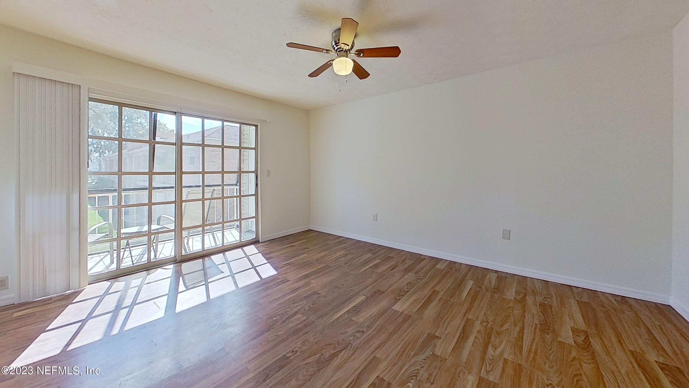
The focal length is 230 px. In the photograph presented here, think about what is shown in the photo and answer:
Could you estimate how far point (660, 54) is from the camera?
2.15m

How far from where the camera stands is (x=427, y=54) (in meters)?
2.55

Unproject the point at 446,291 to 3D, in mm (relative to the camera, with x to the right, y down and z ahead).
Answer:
(1070, 1027, 2469)

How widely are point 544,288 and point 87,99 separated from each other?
5.26m

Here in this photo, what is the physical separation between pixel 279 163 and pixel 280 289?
257 centimetres

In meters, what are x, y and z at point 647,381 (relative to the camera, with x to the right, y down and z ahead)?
(1.80, 1.11, 1.40)

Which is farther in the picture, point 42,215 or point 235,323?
point 42,215

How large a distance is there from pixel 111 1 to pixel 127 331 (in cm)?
253

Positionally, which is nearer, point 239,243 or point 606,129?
point 606,129

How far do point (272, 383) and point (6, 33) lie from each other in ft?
12.2

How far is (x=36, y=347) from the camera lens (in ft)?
5.39

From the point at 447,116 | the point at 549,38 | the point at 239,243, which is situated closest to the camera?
the point at 549,38

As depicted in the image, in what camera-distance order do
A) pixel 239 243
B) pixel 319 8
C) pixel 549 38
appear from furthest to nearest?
1. pixel 239 243
2. pixel 549 38
3. pixel 319 8

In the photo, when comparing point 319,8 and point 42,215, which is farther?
point 42,215

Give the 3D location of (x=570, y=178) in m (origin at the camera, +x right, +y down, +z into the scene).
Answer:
(2.45, -0.17, 2.55)

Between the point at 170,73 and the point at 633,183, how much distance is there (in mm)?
5332

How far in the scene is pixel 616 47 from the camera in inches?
90.6

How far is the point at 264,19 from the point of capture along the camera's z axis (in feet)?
6.48

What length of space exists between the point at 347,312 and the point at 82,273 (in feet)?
9.36

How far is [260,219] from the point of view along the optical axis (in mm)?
4176

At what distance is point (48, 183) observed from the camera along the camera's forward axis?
2311mm

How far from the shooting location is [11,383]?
1368 millimetres

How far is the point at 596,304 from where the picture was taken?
7.29 feet
